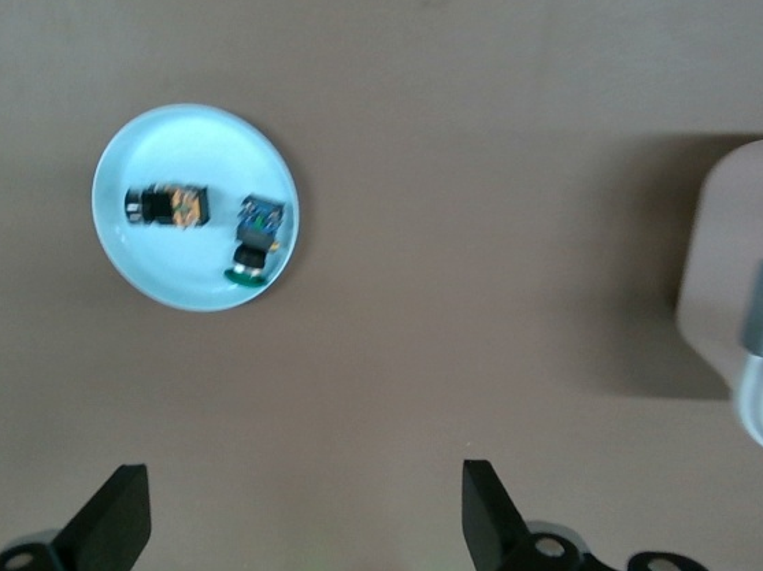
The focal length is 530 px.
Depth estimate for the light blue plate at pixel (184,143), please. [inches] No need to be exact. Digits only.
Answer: 18
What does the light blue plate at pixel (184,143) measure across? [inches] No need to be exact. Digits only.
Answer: 7
